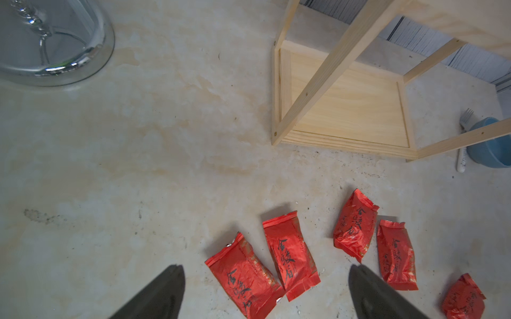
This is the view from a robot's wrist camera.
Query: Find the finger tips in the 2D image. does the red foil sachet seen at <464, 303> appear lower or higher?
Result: The red foil sachet seen at <464, 303> is lower in the 2D image.
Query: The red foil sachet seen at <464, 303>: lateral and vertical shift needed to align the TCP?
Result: 34.4cm to the right and 23.9cm down should do it.
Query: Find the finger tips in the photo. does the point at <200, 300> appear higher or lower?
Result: The point at <200, 300> is lower in the photo.
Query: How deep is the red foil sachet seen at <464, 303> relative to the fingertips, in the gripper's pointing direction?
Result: 10.9cm from the fingertips.
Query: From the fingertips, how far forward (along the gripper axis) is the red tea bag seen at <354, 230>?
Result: 13.8cm along the approach axis.
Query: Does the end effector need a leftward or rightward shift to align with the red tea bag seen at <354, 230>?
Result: Right for the red tea bag seen at <354, 230>.
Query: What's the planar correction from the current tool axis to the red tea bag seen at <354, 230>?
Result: The in-plane displacement from the gripper axis to the red tea bag seen at <354, 230> amounts to 13.8cm to the right and 11.0cm down.
